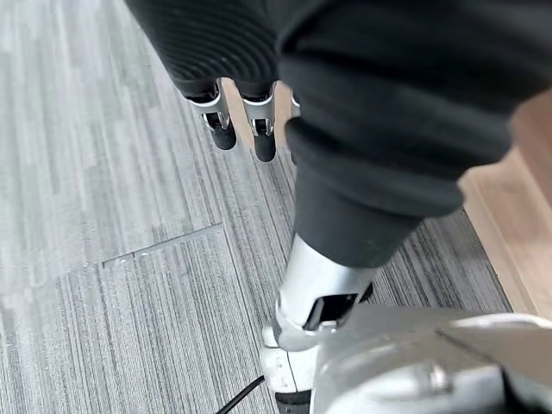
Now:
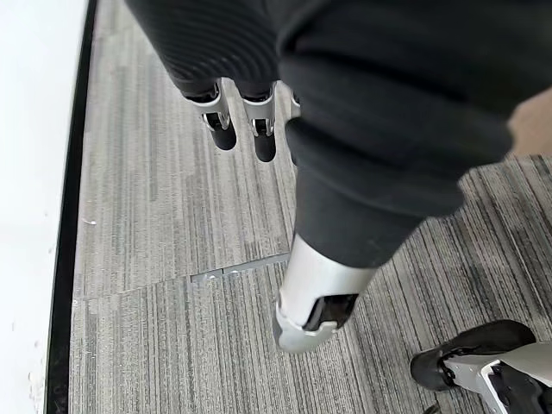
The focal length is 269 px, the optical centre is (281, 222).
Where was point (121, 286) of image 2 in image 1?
[33, 280]
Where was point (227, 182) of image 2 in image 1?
[130, 171]
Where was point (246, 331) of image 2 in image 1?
[159, 304]
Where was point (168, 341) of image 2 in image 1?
[87, 323]
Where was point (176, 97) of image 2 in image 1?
[70, 85]
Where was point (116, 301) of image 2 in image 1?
[31, 294]
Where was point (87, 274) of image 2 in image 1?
out of view
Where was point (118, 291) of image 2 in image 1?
[31, 284]
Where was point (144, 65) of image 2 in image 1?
[32, 50]
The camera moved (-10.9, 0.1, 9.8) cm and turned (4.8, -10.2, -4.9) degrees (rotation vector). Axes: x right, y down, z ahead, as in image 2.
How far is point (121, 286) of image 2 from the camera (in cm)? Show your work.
Match in image 1: (33, 280)
Lens distortion: small
Without the rotation = (33, 280) rotated by (-4.8, 10.2, 4.9) degrees = (102, 278)
Disparity in x = 102 − 121 = -19 px
Pixels from centre = 102 − 281 = -179 px
Depth = (focal length × move right − pixels from centre × move ahead) / disparity = (269 × (-10.9) − (-179) × 9.8) / (-19) = (-2932.1 − (-1754.2)) / (-19) = -1177.9 / (-19) = 62.0 cm
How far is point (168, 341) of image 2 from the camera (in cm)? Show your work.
Match in image 1: (87, 323)
Lens distortion: small
Without the rotation = (87, 323) rotated by (-4.8, 10.2, 4.9) degrees = (140, 323)
Disparity in x = 140 − 168 = -28 px
Pixels from centre = 140 − 281 = -141 px
Depth = (focal length × move right − pixels from centre × move ahead) / disparity = (269 × (-10.9) − (-141) × 9.8) / (-28) = (-2932.1 − (-1381.8)) / (-28) = -1550.3 / (-28) = 55.4 cm
